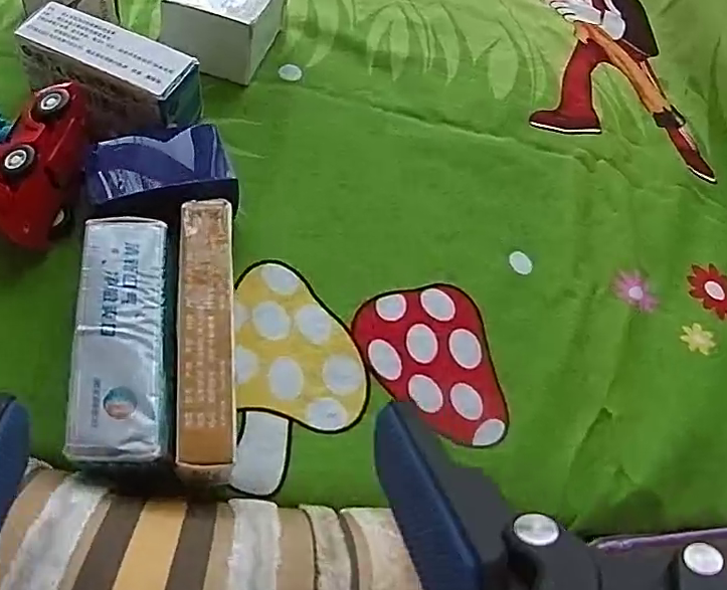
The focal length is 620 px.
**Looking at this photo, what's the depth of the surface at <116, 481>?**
about 0.150 m

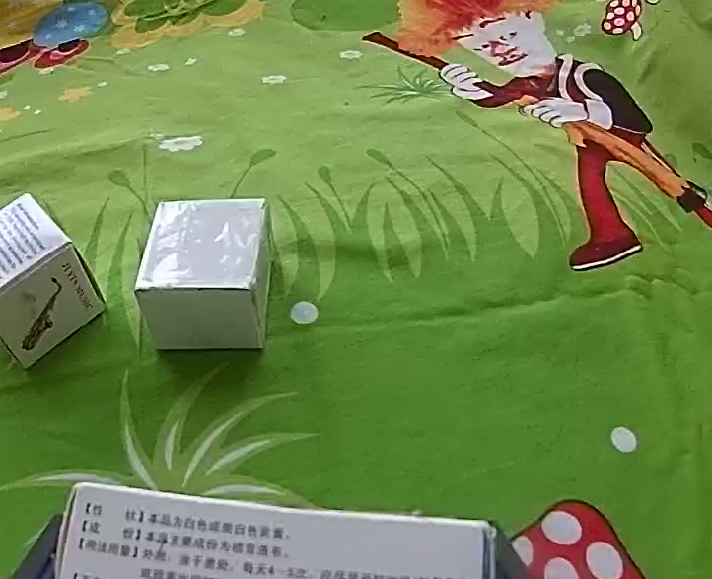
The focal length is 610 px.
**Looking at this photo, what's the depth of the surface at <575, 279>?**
about 0.237 m

